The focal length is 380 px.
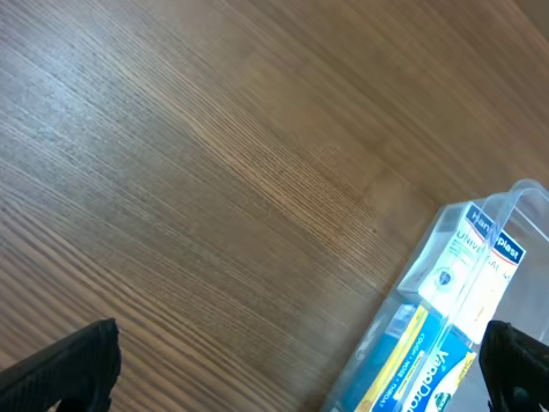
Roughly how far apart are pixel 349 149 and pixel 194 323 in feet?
0.681

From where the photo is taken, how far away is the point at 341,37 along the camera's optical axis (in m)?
0.366

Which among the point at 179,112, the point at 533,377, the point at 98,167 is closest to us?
the point at 533,377

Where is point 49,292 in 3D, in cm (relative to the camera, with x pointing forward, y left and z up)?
(28.1, 16.2, -6.2)

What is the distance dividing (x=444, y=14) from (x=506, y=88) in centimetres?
11.5

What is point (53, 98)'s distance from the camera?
292 millimetres

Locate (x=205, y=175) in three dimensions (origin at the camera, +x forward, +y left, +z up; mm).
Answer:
(318, 57, 25)

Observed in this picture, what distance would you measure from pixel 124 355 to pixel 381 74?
1.127 feet

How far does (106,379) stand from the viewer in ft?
0.307

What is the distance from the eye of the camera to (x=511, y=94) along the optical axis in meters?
0.424

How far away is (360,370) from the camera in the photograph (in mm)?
335

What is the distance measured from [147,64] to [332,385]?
1.043 feet

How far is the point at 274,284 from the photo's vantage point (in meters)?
0.326

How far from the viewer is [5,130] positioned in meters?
0.282

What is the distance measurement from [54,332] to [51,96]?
173 millimetres

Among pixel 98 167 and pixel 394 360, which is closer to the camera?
pixel 98 167

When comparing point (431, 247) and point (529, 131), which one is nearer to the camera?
point (431, 247)

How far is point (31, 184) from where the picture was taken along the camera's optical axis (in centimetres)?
28.4

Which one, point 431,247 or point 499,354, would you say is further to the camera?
point 431,247

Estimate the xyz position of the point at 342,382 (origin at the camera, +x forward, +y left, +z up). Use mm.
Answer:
(335, -62, -160)

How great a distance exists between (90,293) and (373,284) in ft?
0.787

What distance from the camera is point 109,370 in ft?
0.309

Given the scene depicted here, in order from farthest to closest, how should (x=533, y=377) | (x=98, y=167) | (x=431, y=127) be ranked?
(x=431, y=127) → (x=98, y=167) → (x=533, y=377)
